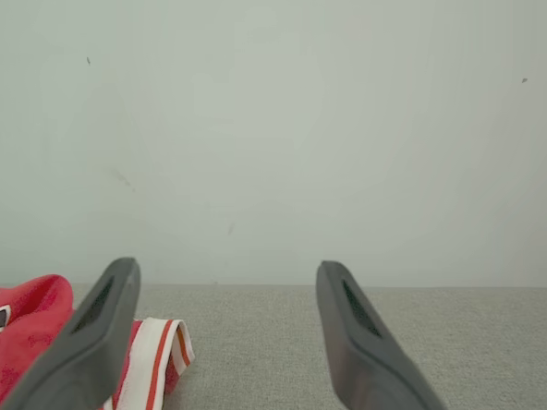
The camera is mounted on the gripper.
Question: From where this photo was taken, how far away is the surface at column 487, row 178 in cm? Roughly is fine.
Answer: 61 cm

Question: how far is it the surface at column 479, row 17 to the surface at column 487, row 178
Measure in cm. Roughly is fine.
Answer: 20 cm

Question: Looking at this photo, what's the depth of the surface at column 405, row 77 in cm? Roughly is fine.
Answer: 57 cm

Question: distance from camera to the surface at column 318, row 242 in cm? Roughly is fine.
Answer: 65 cm

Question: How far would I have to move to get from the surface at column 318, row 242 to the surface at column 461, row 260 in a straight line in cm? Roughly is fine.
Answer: 20 cm

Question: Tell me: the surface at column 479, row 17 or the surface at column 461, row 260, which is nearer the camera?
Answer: The surface at column 479, row 17

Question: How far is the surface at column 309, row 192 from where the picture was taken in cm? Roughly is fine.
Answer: 62 cm

